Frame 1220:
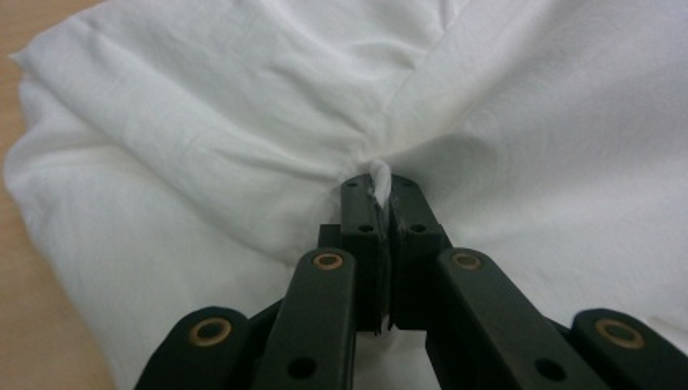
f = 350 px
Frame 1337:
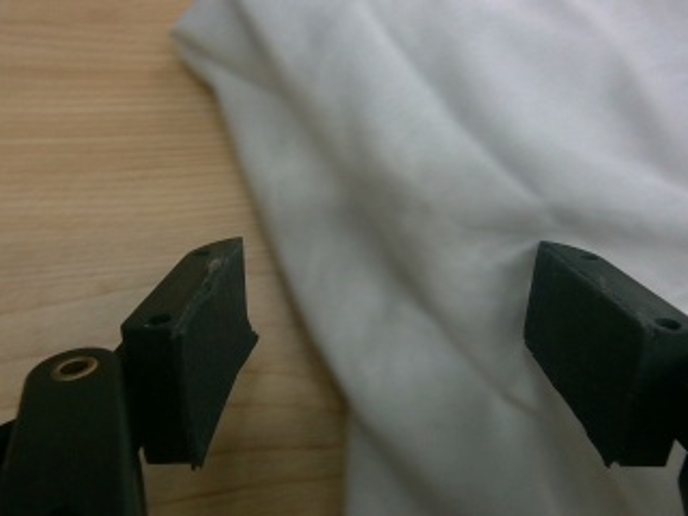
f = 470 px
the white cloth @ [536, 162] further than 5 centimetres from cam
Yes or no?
Yes
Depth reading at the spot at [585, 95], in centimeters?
Looks like 13.1 centimetres.
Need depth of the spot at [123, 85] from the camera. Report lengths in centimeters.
Somewhere near 14.7 centimetres.
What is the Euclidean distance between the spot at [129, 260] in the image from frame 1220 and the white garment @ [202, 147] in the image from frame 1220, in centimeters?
I'd say 4.2 centimetres.
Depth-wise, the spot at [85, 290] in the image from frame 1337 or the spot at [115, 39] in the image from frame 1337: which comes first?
The spot at [85, 290] in the image from frame 1337 is in front.
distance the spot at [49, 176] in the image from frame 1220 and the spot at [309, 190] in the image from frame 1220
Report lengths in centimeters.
Estimated: 8.3 centimetres.
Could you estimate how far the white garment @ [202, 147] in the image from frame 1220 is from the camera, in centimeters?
I'd estimate 11.9 centimetres.
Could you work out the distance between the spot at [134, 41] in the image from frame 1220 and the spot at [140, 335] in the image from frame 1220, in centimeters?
Estimated: 11.9 centimetres.
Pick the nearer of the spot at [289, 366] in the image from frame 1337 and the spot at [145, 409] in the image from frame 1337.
Closer: the spot at [145, 409] in the image from frame 1337
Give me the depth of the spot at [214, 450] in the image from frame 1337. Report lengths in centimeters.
I'd say 10.5 centimetres.
